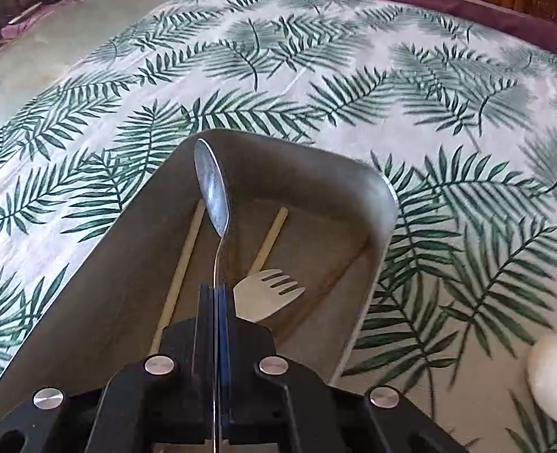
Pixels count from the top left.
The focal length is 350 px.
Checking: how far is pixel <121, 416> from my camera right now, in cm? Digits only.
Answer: 5.9
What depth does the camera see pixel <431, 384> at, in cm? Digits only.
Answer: 15.8
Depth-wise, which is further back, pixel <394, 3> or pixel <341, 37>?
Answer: pixel <394, 3>
